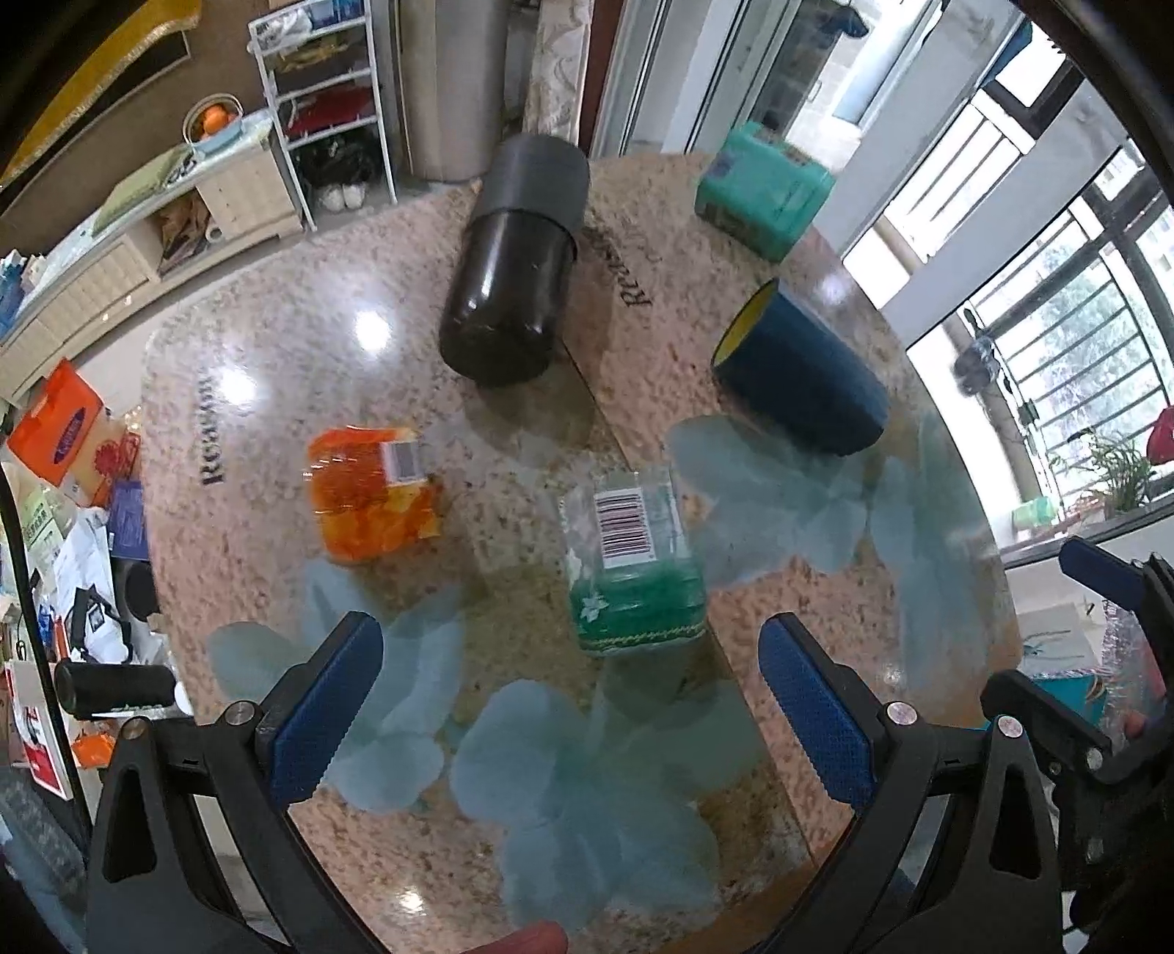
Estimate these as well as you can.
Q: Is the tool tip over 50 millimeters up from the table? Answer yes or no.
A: Yes.
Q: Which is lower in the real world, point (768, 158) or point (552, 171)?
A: Point (552, 171).
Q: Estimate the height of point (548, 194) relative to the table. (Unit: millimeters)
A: Approximately 71 millimeters.
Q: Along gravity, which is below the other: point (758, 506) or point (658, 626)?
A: Point (758, 506).
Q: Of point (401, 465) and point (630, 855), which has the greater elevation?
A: Point (401, 465).
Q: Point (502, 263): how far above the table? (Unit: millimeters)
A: Approximately 66 millimeters.
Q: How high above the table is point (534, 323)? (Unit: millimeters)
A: Approximately 52 millimeters.
